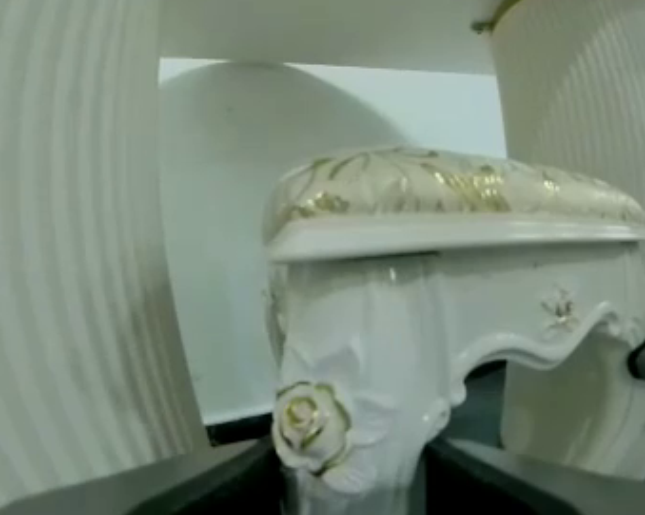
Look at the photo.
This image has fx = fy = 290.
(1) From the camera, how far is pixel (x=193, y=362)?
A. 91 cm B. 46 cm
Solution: B. 46 cm
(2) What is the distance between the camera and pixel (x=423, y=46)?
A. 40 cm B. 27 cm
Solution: A. 40 cm
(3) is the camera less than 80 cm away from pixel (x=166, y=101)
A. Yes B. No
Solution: A. Yes
